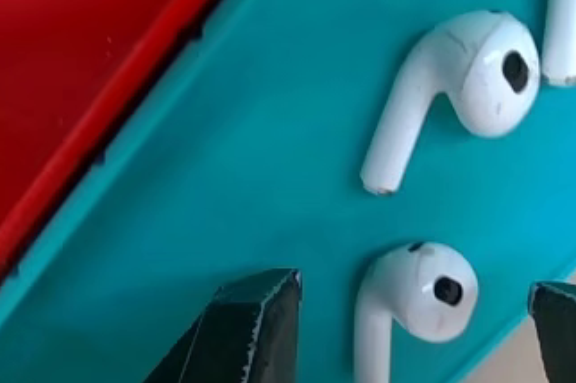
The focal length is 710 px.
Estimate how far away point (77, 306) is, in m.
0.098
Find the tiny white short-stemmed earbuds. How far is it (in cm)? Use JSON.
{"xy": [415, 301], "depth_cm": 10.5}
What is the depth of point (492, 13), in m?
0.092
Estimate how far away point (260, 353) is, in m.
0.076
